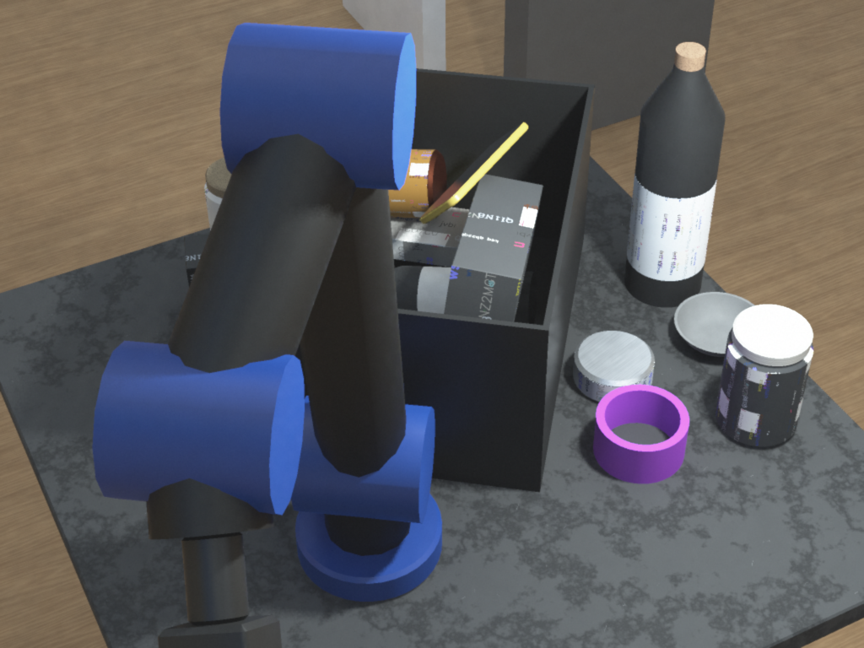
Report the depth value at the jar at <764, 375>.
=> 1.47 metres
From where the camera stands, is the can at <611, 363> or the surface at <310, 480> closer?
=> the surface at <310, 480>
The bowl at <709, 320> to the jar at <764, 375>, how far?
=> 0.22 metres
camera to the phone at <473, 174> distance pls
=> 1.54 metres
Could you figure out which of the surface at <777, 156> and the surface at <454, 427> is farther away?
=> the surface at <777, 156>
